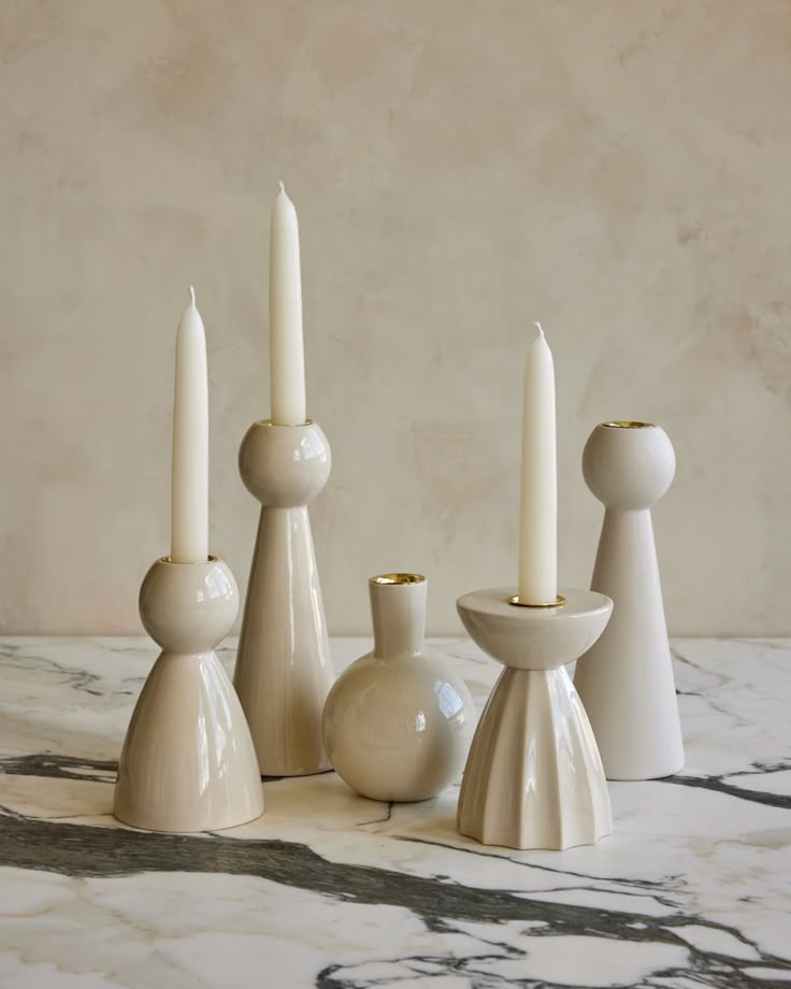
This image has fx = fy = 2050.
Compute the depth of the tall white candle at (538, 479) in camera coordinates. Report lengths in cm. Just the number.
123.3
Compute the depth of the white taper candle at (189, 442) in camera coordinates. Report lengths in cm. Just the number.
125.2
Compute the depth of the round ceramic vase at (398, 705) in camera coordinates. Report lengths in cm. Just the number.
128.8
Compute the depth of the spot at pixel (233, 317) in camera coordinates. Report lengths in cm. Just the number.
169.1
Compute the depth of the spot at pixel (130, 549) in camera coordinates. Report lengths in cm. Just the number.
173.5
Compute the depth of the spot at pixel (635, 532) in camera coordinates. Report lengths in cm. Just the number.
137.6
